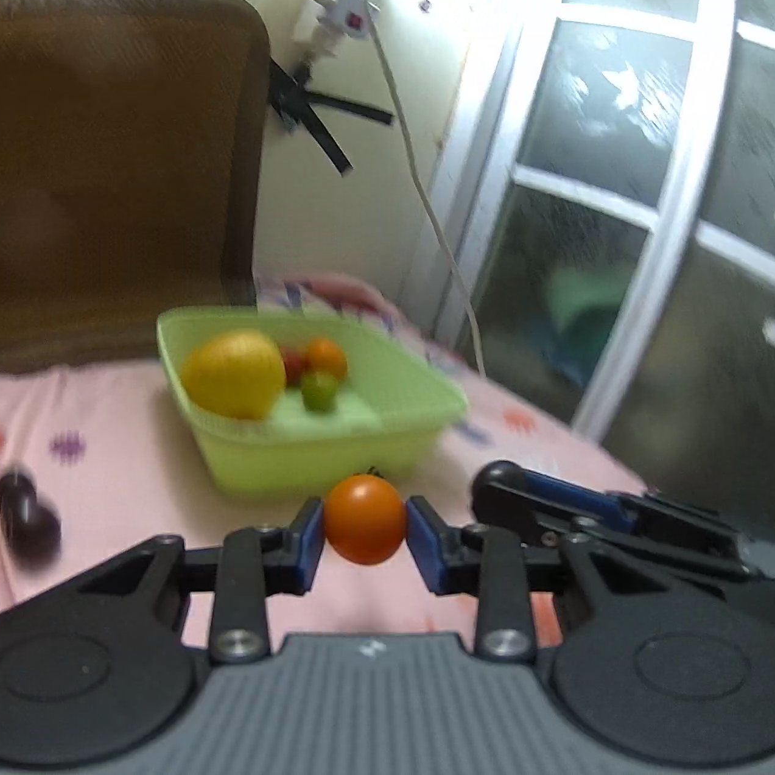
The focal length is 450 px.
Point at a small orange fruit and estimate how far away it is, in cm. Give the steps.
Position in the image: (364, 518)
Edge pixels: (365, 474), (365, 565)
Apparent span = 565 - 474 = 91 px
Physical span ~ 3.1 cm
Depth = focal length * physical span / apparent span = 450 * 3.1 / 91 = 15.3 cm
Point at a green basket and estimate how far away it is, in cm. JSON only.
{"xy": [313, 453], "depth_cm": 21.8}
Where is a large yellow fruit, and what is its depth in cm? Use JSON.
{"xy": [235, 374], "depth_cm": 24.4}
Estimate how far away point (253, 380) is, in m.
0.250
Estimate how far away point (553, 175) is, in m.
0.511
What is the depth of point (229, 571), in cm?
8.1
